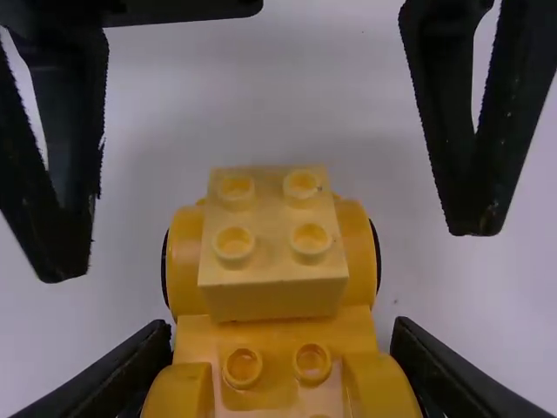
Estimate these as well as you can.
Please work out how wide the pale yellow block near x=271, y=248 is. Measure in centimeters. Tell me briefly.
It measures about 3.2 centimetres.
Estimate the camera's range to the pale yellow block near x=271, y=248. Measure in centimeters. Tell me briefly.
That's 7.6 centimetres.
